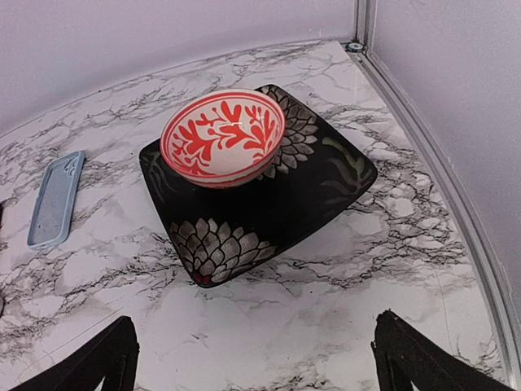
Facing the same way as the lens, would the light-blue case seen at <50, 227> be off to your right or left?
left
Would shoving the light-blue case seen at <50, 227> leftward bring it closer to the middle of the picture?
no
